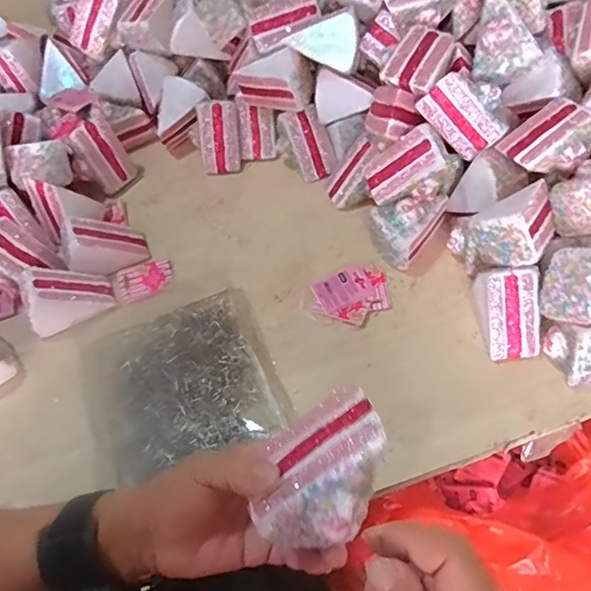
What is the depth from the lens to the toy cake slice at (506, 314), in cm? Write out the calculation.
Edges: (505, 268), (505, 361)
Real span parallel to the image plane ≈ 9.3 cm
Span in the image = 361 - 268 = 93 px
Focal length ≈ 520 px
Depth = focal length · real span / span in the image = 520 · 9.3 / 93 = 52.0 cm
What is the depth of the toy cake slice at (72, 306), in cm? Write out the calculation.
Edges: (22, 301), (116, 301)
Real span parallel to the image plane ≈ 10.4 cm
Span in the image = 116 - 22 = 94 px
Depth = focal length · real span / span in the image = 520 · 10.4 / 94 = 57.5 cm
